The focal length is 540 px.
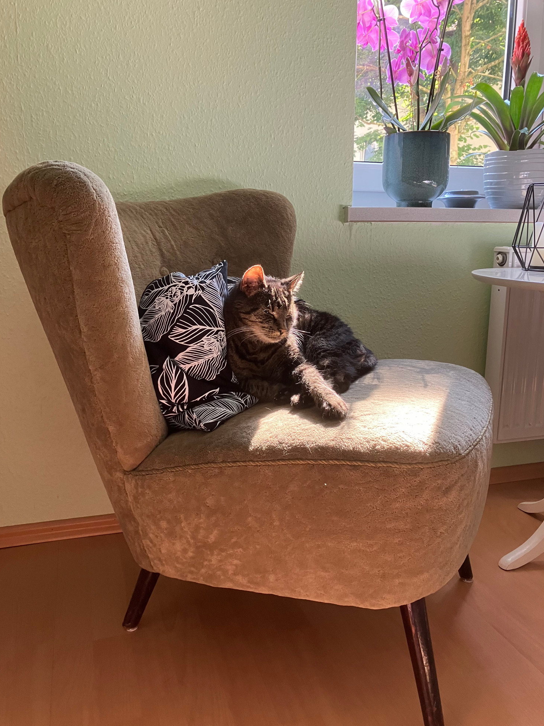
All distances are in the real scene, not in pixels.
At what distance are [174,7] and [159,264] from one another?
2.12 feet

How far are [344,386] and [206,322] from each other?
31 centimetres

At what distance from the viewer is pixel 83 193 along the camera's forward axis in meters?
0.75

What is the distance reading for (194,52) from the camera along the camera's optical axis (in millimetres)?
1354

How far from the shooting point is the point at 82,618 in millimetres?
1195

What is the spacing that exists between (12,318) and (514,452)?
1.62 m

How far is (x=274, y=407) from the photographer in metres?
1.02

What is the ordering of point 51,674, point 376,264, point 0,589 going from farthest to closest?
point 376,264
point 0,589
point 51,674

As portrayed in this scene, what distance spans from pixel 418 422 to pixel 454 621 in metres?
0.55

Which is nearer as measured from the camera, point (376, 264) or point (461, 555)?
point (461, 555)

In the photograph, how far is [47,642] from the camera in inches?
44.4

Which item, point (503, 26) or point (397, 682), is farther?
point (503, 26)

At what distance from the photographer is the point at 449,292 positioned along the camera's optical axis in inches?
67.0

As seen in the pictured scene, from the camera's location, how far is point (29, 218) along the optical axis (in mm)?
786

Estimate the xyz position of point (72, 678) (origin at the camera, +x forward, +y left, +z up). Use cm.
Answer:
(103, 38, -60)

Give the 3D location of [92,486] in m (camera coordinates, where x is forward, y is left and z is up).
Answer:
(1.51, 0.51, -0.35)

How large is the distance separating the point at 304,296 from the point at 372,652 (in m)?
0.93

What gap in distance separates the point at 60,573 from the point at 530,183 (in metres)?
1.71

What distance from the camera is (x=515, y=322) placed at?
163 centimetres

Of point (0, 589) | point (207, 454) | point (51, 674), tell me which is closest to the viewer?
point (207, 454)

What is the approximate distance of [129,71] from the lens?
1.32m

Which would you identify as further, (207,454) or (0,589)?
(0,589)

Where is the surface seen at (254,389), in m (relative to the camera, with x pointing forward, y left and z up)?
(1.09, 0.04, -0.05)
